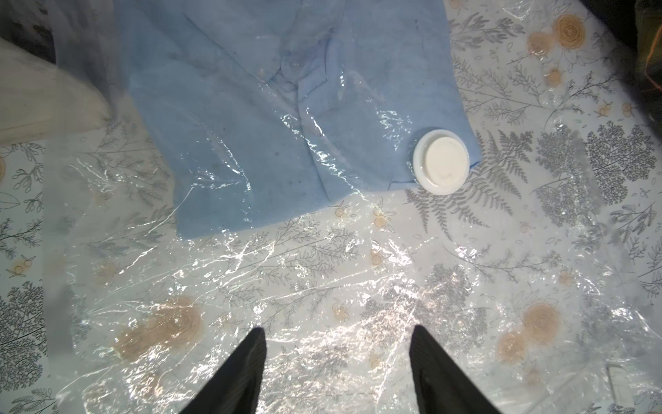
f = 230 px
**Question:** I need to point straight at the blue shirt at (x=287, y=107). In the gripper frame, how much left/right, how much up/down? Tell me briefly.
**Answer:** Move the gripper 4.6cm to the left and 6.5cm up.

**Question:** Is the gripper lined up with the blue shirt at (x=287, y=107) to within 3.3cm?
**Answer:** Nope

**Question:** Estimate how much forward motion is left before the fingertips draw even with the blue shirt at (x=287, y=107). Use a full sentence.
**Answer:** Along the gripper's pointing direction, the blue shirt at (x=287, y=107) lies ahead of the fingertips by 18.5cm.

